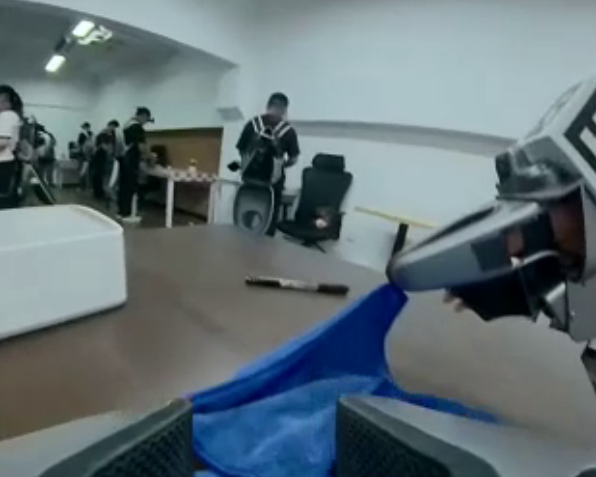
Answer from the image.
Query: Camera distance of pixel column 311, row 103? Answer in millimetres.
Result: Roughly 2832 mm
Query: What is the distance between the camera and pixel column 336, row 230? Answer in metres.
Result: Roughly 2.692 m
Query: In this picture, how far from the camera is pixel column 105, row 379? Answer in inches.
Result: Roughly 6.8 in
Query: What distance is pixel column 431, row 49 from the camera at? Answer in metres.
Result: Roughly 2.158 m
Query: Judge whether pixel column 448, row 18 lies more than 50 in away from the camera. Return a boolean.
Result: True
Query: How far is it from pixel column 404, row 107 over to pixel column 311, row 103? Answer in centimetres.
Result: Roughly 92.4 cm
